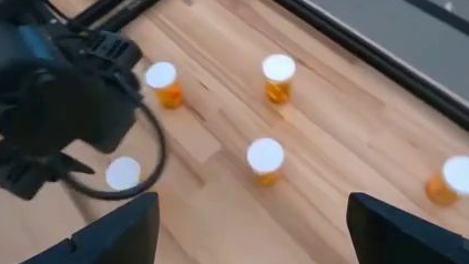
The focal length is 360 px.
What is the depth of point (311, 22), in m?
0.599
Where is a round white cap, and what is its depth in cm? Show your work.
Pixel: (278, 63)
Edges: (262, 68), (295, 68)
Size in pixels = 295 - 262 = 33 px
True size ≈ 4.5 cm
Depth = focal length * true size / size in pixels = 360 * 4.5 / 33 = 49.1 cm
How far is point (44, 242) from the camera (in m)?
0.499
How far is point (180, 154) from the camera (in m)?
0.532
